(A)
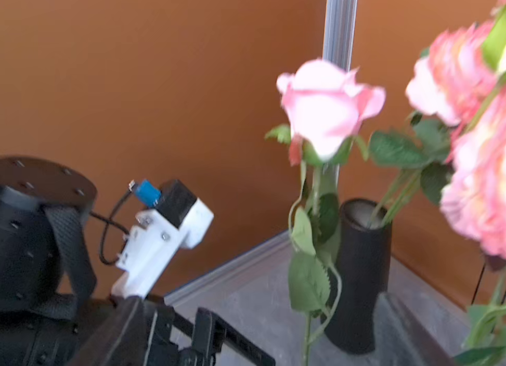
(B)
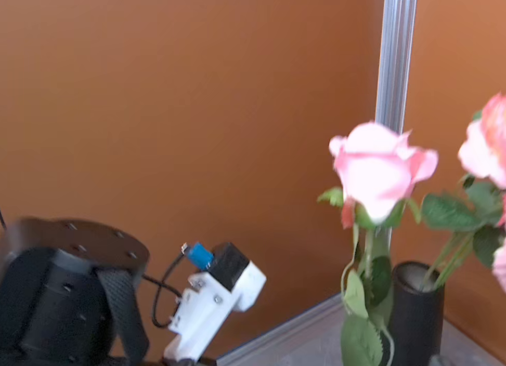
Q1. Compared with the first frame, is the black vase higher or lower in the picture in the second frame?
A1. Lower

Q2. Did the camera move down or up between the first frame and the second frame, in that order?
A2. Up

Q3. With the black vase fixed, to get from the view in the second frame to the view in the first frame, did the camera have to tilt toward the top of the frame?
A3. No

